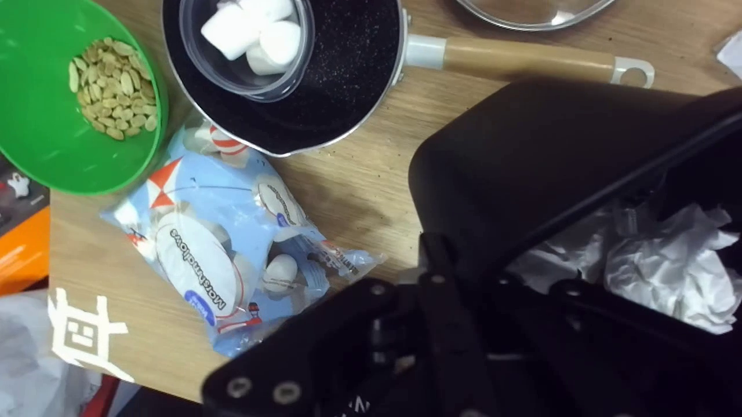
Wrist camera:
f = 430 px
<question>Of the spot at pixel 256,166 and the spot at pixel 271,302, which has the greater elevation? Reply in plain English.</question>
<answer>It's the spot at pixel 271,302.</answer>
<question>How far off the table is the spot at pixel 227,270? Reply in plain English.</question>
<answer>Its height is 0.085 metres.</answer>
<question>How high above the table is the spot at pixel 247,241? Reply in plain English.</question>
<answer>Its height is 0.071 metres.</answer>
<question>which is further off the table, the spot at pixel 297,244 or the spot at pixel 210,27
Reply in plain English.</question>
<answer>It's the spot at pixel 210,27.</answer>
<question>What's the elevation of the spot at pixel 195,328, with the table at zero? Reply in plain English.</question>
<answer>Its height is 0.000 metres.</answer>
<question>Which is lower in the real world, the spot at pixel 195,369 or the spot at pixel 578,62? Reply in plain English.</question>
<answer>The spot at pixel 195,369 is lower.</answer>
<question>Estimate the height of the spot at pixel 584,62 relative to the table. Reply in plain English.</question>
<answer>It's 0.089 metres up.</answer>
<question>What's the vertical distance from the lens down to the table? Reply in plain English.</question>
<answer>The camera is at 0.375 metres.</answer>
